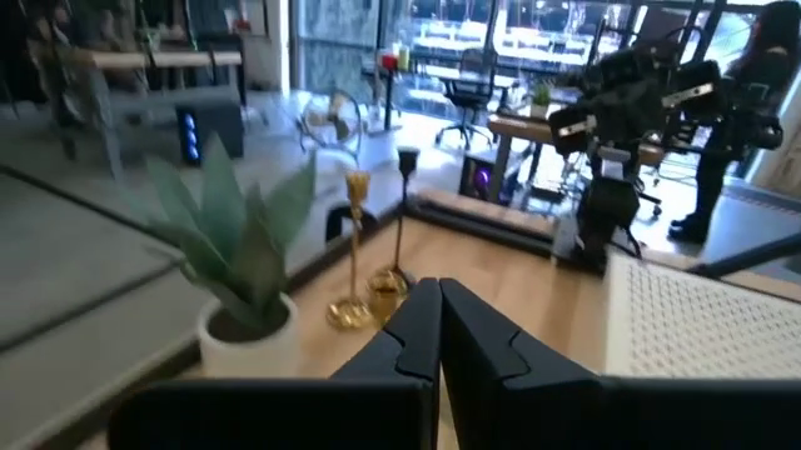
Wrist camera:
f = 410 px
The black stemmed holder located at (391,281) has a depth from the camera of 13.5 inches.
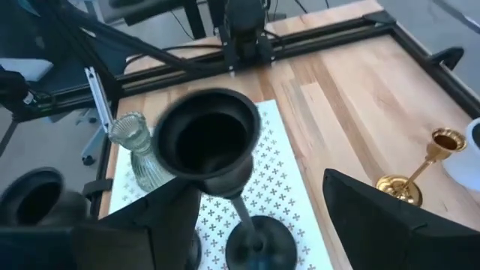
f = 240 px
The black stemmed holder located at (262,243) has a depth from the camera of 8.6 inches.
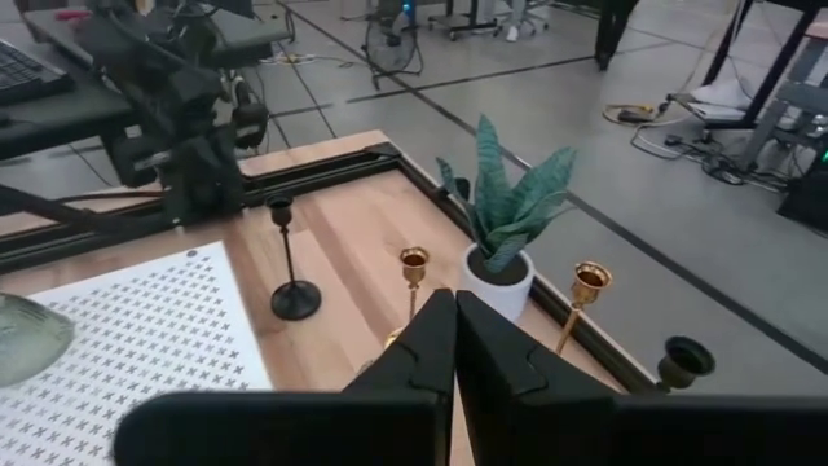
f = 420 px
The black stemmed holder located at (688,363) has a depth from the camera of 11.5 inches.
